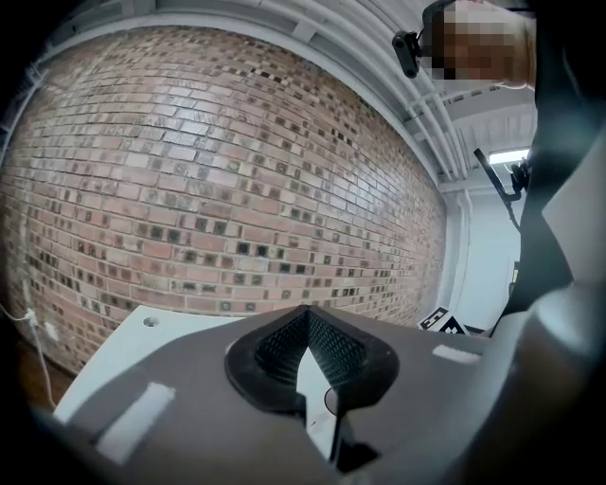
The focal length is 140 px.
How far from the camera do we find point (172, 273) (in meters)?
0.401

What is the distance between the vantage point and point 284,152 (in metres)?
0.582

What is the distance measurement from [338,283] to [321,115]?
0.975 meters

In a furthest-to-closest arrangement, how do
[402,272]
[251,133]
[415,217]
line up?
[415,217], [402,272], [251,133]

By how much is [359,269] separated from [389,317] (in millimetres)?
742

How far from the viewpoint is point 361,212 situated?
0.828 meters

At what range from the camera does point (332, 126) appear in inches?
27.81

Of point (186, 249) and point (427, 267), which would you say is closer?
point (186, 249)

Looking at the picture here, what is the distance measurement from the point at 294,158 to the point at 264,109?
0.288m

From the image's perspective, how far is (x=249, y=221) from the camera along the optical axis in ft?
1.747

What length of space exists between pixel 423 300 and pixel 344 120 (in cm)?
236.5

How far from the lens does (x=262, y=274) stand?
0.567 metres

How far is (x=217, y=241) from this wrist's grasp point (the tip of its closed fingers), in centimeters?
49.6

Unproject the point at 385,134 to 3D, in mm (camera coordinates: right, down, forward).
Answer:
(720, -937, 990)

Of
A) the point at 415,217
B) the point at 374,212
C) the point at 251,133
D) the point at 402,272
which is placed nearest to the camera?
the point at 251,133

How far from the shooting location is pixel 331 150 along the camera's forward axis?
706 mm

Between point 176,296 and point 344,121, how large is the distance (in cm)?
126.6

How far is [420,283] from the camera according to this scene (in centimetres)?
146.1

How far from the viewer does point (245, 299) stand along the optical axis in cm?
53.6

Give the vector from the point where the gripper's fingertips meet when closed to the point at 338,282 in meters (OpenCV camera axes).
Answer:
(0.183, 0.186, 0.656)

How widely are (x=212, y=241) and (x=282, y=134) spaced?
557 mm

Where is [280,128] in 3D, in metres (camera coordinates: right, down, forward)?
(-0.109, -0.521, 0.563)

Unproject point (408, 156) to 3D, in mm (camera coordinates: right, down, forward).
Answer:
(1122, -896, 1208)

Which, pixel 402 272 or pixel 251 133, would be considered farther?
pixel 402 272

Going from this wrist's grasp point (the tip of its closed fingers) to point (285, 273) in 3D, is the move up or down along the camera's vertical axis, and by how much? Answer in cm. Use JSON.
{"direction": "down", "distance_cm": 9.4}

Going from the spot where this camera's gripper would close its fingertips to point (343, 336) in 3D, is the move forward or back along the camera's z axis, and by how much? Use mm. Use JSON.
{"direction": "back", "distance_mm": 46}

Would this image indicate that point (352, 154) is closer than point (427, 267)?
Yes
